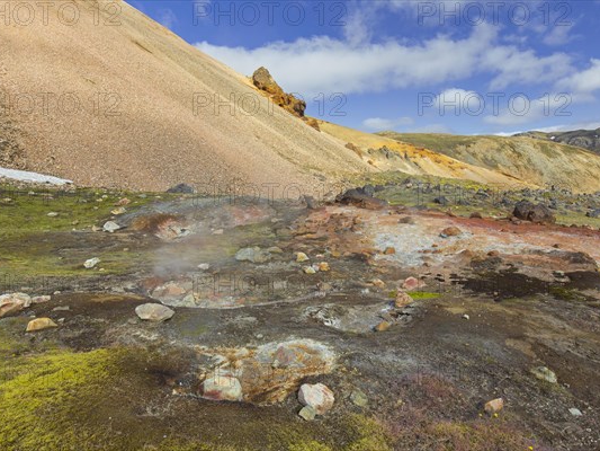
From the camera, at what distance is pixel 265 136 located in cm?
4140

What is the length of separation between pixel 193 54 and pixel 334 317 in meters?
65.5

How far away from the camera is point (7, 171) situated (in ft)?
67.1

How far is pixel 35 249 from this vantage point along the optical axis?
11362mm

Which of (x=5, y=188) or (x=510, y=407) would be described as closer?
(x=510, y=407)

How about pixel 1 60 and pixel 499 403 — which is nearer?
pixel 499 403

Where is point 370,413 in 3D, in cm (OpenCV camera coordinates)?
(86, 226, 469)

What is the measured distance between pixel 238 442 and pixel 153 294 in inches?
205

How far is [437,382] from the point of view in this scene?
544 cm

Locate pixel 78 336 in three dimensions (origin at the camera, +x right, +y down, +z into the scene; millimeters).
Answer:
(-3426, 1713, 6029)

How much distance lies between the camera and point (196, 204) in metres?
16.6

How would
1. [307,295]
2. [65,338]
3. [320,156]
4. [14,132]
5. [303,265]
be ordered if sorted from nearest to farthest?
[65,338], [307,295], [303,265], [14,132], [320,156]

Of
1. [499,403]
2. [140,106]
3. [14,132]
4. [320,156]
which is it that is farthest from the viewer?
[320,156]

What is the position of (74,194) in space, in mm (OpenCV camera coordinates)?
(-10698, -1473, 18548)

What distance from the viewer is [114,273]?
31.5 ft

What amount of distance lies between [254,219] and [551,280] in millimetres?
10408

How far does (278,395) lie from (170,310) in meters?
2.91

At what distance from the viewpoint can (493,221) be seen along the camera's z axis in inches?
677

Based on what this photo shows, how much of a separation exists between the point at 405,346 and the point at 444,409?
152 cm

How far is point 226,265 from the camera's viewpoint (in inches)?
430

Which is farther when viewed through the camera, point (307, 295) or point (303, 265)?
point (303, 265)

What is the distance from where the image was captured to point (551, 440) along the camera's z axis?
14.8ft

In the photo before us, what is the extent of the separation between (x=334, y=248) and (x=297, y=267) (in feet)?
7.78
